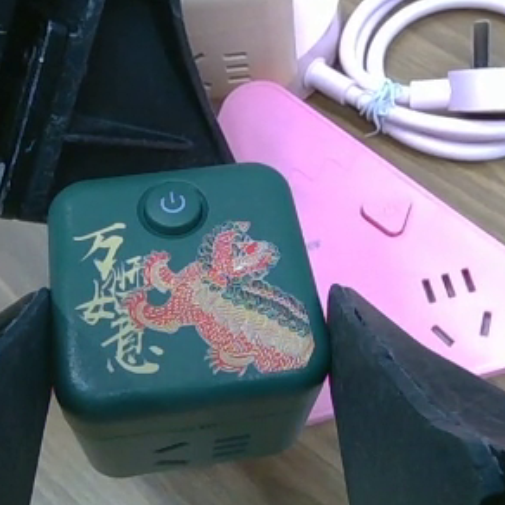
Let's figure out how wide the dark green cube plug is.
0.053 meters.

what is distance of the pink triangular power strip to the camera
0.213 meters.

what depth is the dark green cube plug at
0.133 meters.

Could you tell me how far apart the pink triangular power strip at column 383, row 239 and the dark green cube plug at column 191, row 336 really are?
0.099 meters.

